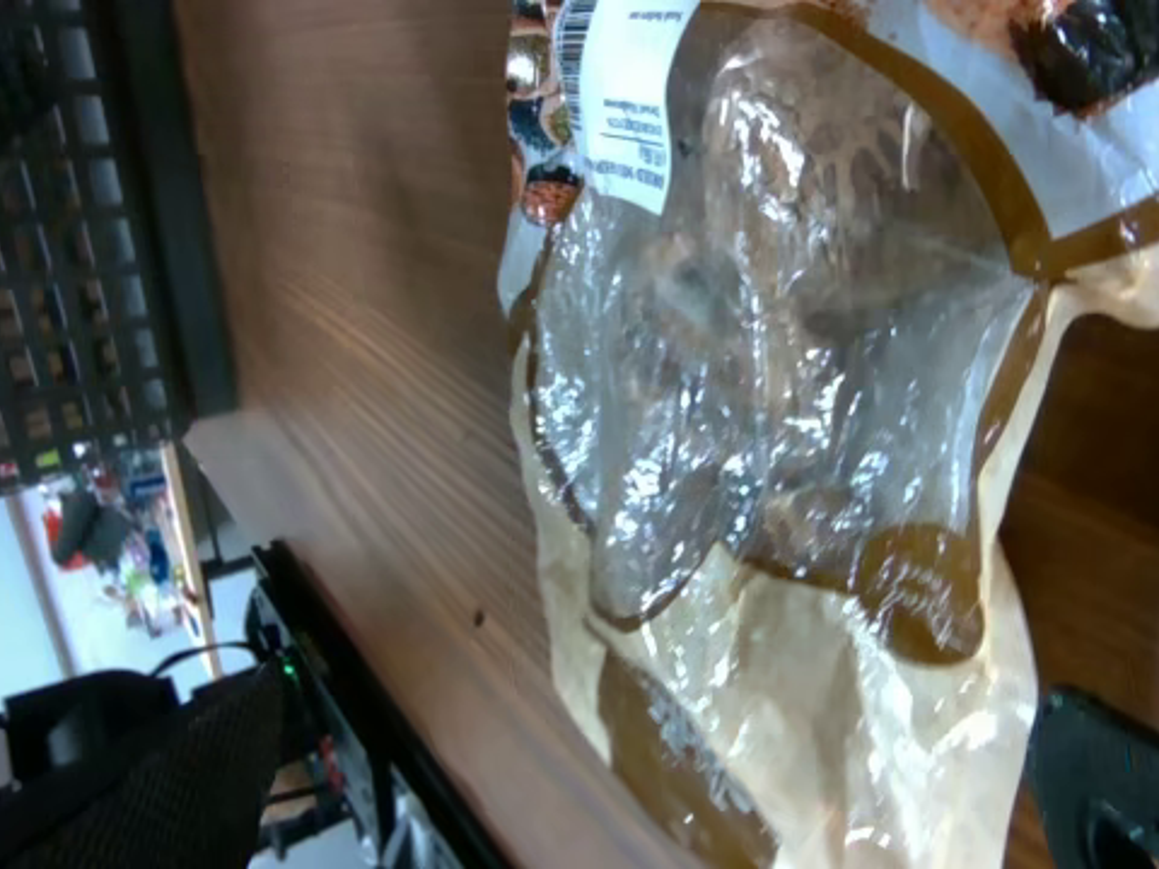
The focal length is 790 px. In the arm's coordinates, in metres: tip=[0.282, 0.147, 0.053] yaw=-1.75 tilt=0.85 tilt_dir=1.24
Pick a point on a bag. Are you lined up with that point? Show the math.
Bag: pixel (841, 184)
Spot straight below the gripper: (873, 592)
Gap right in the image ≈ -0.007 m
Gap up in the image ≈ 0.062 m
Image right, in the arm's axes = (cos(yaw), sin(yaw)) = (cos(-1.75), sin(-1.75)) = (-0.178, -0.984)
Image up, in the arm's axes = (-sin(yaw), cos(yaw)) = (0.984, -0.178)
Move = gap right · image right + gap up · image up = -0.007 · (-0.178, -0.984) + 0.062 · (0.984, -0.178) = (0.062, -0.004) m
New position = tip + move = (0.282, 0.147) + (0.062, -0.004) = (0.344, 0.143) m
Distance to move = √(0.062² + (-0.004)²) = 0.062 m
Lined up (within 0.02 m)? 0.062 ≥ 0.02, so no
